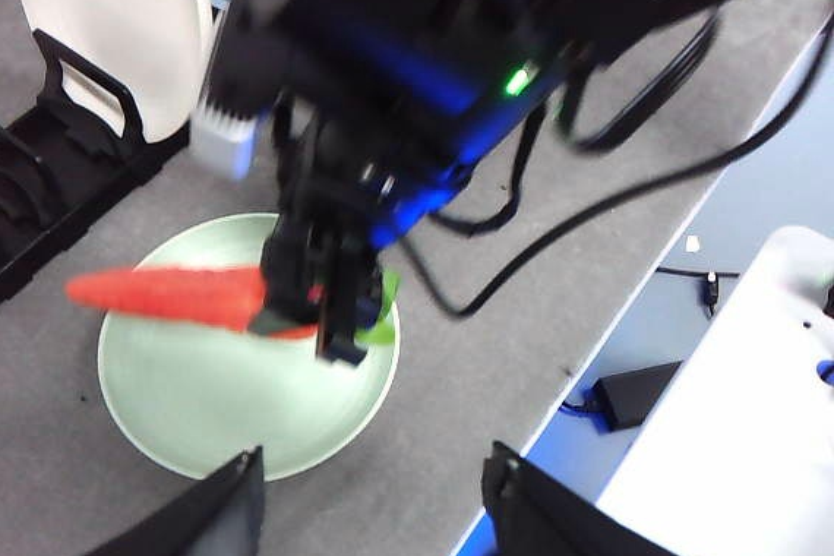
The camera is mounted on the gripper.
[request] gripper pushed 28 in where it points... still short of the plate @ <195, 392>?
[reply] No
[request] Gripper needs to go left or right to reach the plate @ <195, 392>?
[reply] Left
